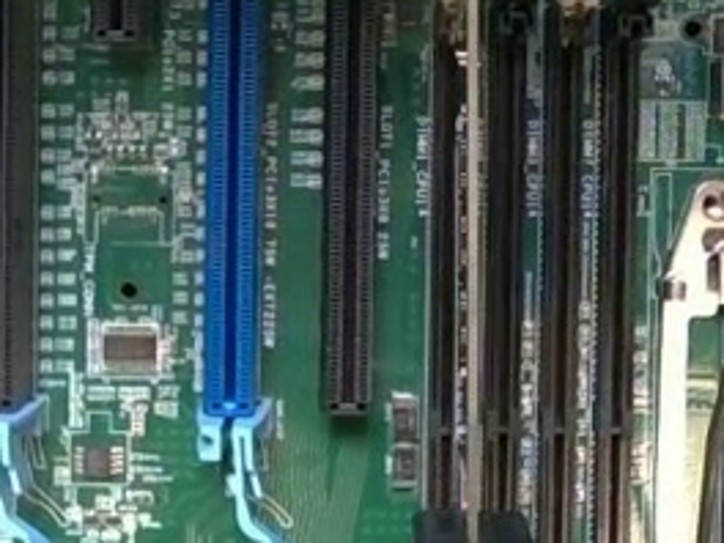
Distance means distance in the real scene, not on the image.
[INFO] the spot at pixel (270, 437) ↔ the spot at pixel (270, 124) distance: 0.06 m
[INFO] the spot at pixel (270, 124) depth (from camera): 0.19 m
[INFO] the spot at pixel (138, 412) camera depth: 0.20 m
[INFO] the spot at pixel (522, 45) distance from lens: 0.19 m
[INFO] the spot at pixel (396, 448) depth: 0.20 m
